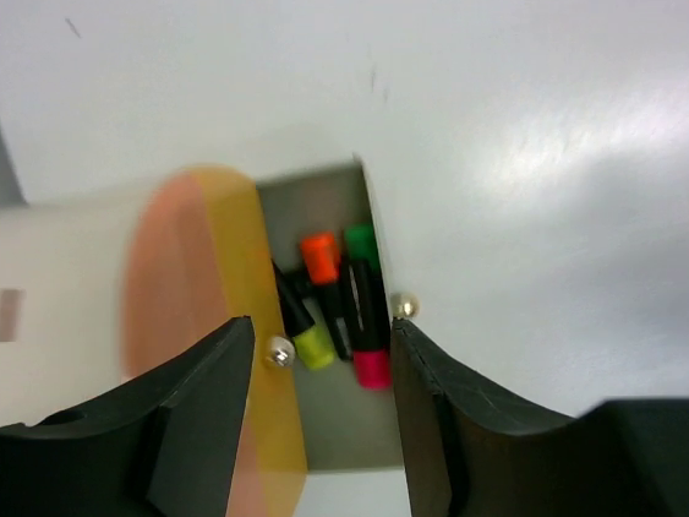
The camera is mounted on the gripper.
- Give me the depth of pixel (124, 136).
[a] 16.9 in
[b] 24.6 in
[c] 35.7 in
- [a] 16.9 in
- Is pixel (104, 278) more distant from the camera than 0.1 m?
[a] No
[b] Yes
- [b] Yes
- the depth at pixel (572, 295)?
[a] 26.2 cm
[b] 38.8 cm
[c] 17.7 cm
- [b] 38.8 cm
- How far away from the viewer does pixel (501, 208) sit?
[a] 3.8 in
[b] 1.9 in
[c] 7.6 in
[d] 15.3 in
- [d] 15.3 in
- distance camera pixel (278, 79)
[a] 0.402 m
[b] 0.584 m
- [a] 0.402 m
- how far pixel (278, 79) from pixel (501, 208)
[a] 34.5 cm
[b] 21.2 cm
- [b] 21.2 cm
